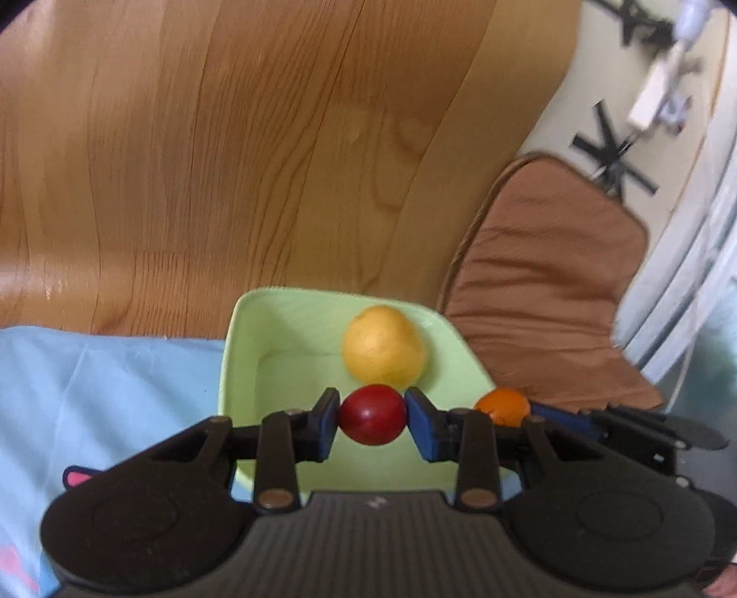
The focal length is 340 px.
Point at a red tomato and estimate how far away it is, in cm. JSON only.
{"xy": [373, 414], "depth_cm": 13.6}
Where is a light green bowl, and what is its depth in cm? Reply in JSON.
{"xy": [258, 341], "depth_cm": 24.4}
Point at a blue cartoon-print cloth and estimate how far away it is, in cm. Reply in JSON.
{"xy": [102, 391], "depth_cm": 17.2}
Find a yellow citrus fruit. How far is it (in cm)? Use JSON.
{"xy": [385, 347], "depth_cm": 23.1}
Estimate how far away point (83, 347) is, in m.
0.189
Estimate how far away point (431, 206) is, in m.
0.292
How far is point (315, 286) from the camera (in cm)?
31.5
